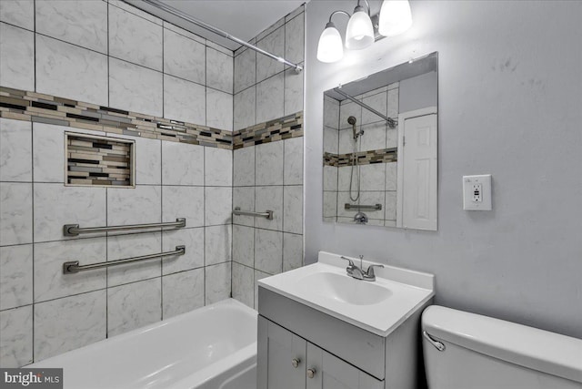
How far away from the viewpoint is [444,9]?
1039mm

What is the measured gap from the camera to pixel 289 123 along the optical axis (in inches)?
65.9

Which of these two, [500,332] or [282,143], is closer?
[500,332]

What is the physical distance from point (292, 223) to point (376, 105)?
835 millimetres

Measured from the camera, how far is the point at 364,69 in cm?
129

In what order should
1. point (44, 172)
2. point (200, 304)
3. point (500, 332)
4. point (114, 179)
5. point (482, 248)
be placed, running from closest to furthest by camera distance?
point (500, 332) < point (482, 248) < point (44, 172) < point (114, 179) < point (200, 304)

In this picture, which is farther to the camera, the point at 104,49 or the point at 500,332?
the point at 104,49

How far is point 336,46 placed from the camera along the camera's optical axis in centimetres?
130

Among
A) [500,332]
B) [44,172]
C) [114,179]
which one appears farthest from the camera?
[114,179]

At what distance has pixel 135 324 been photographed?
66.1 inches

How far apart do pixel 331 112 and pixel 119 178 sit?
1.35 meters

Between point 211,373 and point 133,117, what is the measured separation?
1.51m

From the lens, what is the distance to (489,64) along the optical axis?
936 mm

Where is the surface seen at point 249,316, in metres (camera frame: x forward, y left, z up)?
(1.91, 0.30, -0.88)

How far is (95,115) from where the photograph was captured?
4.95ft

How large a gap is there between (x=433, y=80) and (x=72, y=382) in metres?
2.26

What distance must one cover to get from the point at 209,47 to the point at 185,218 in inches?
50.7

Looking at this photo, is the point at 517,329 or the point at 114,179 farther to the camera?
the point at 114,179

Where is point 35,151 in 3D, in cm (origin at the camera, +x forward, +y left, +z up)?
(133, 129, 22)

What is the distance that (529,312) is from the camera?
0.86m

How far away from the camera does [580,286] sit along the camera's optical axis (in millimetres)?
783

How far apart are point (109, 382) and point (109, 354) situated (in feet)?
0.45

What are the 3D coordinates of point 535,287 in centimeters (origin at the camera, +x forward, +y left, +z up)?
(85, -79, -30)
